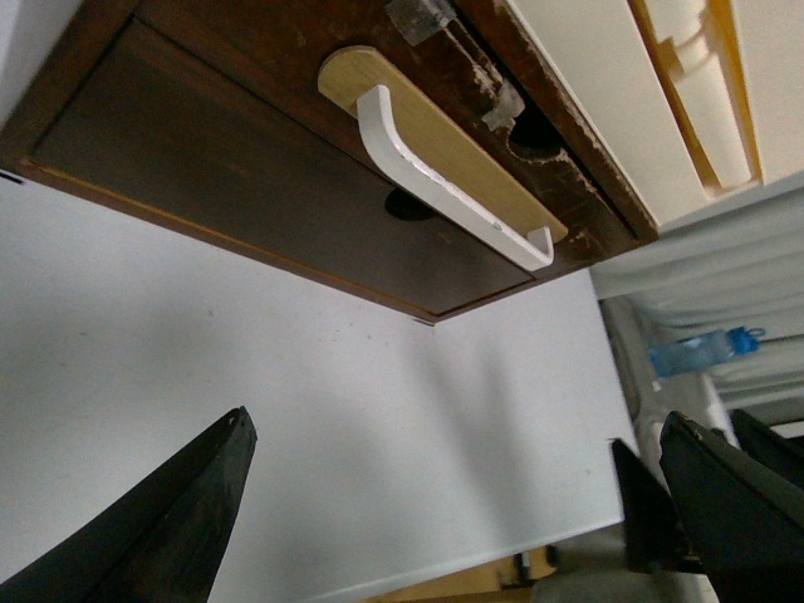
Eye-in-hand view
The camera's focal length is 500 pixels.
Locate a blue bottle with one point.
=> (704,353)
At which pixel can you see the handle, and how far away, in inches?
=> (440,190), 8.7 inches
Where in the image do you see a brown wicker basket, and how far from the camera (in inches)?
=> Not in this picture.
